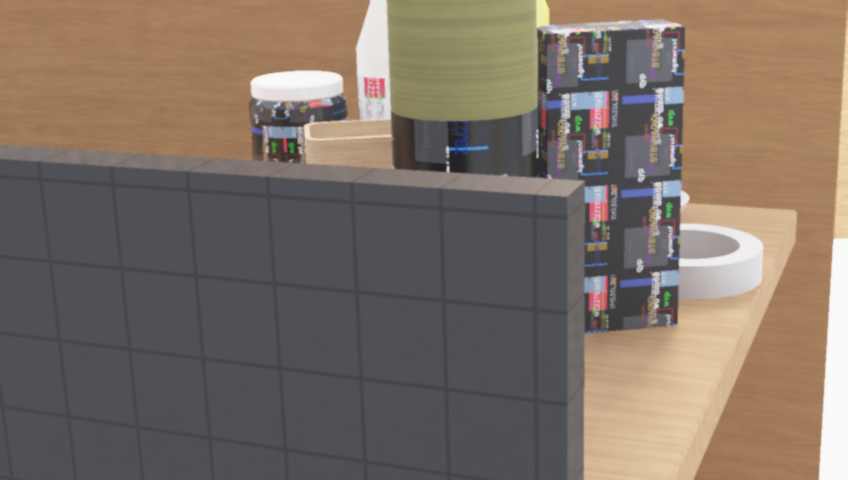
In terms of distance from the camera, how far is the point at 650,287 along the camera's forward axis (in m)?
0.841

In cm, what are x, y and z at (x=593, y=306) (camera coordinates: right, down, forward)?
(10.9, 4.3, 83.8)

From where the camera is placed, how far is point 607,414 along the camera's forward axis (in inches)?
28.39

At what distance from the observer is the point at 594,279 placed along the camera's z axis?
2.733 feet

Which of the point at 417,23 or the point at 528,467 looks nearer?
the point at 528,467

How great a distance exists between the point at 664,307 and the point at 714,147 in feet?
1.987

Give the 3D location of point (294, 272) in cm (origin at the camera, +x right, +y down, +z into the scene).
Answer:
(-4.2, 1.1, 42.5)

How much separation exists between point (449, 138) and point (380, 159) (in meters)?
0.299

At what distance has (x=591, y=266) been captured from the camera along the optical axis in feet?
2.724

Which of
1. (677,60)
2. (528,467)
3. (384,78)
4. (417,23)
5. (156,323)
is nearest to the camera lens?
(528,467)

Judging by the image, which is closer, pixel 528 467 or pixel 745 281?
pixel 528 467

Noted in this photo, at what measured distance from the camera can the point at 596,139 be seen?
80.8cm

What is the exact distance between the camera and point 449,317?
0.408 metres

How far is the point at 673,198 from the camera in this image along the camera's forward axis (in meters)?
0.826

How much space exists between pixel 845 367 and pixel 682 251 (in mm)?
1979

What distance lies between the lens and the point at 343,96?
3.892ft

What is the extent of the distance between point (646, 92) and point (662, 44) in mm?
31

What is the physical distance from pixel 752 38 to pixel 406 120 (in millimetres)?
722

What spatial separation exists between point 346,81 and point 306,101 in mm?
408

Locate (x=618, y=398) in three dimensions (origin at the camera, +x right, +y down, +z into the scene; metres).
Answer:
(0.111, 0.090, 0.742)

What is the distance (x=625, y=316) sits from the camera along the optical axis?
0.844 meters

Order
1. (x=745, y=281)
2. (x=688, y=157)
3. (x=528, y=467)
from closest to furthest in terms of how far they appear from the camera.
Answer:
(x=528, y=467) < (x=745, y=281) < (x=688, y=157)

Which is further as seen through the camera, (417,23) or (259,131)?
(259,131)
